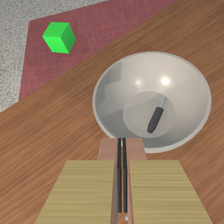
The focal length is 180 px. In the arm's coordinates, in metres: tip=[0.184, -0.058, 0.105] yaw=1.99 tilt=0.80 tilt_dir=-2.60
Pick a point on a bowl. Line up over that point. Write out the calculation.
Bowl: at (144, 91)
Where the gripper would land if lowered vertically: (133, 177)
Gap right in the picture ≈ 0.019 m
Gap up in the picture ≈ 0.104 m
Picture right, in the arm's axes = (cos(yaw), sin(yaw)) = (cos(1.99), sin(1.99)) = (-0.407, 0.913)
Picture up, in the arm's axes = (-sin(yaw), cos(yaw)) = (-0.913, -0.407)
Move = gap right * picture right + gap up * picture up = 0.019 * (-0.407, 0.913) + 0.104 * (-0.913, -0.407) = (-0.103, -0.025) m
New position = tip + move = (0.184, -0.058) + (-0.103, -0.025) = (0.081, -0.083) m
Distance to move = sqrt((-0.103)^2 + (-0.025)^2) = 0.106 m
Lined up before moving (within 0.02 m)? 0.106 >= 0.02, so no
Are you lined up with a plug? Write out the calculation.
Plug: at (156, 117)
Where the gripper would land if lowered vertically: (133, 177)
Gap right in the picture ≈ 0.029 m
Gap up in the picture ≈ 0.063 m
Picture right, in the arm's axes = (cos(yaw), sin(yaw)) = (cos(1.99), sin(1.99)) = (-0.407, 0.913)
Picture up, in the arm's axes = (-sin(yaw), cos(yaw)) = (-0.913, -0.407)
Move = gap right * picture right + gap up * picture up = 0.029 * (-0.407, 0.913) + 0.063 * (-0.913, -0.407) = (-0.069, 0.001) m
New position = tip + move = (0.184, -0.058) + (-0.069, 0.001) = (0.115, -0.057) m
Distance to move = sqrt((-0.069)^2 + 0.001^2) = 0.069 m
Lined up (within 0.02 m)? 0.069 >= 0.02, so no
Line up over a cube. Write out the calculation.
Cube: at (59, 37)
Where the gripper would land if lowered vertically: (133, 177)
Gap right in the picture ≈ -0.101 m
Gap up in the picture ≈ 0.197 m
Picture right, in the arm's axes = (cos(yaw), sin(yaw)) = (cos(1.99), sin(1.99)) = (-0.407, 0.913)
Picture up, in the arm's axes = (-sin(yaw), cos(yaw)) = (-0.913, -0.407)
Move = gap right * picture right + gap up * picture up = -0.101 * (-0.407, 0.913) + 0.197 * (-0.913, -0.407) = (-0.139, -0.172) m
New position = tip + move = (0.184, -0.058) + (-0.139, -0.172) = (0.045, -0.230) m
Distance to move = sqrt((-0.139)^2 + (-0.172)^2) = 0.221 m
Lined up before moving (within 0.02 m)? 0.221 >= 0.02, so no
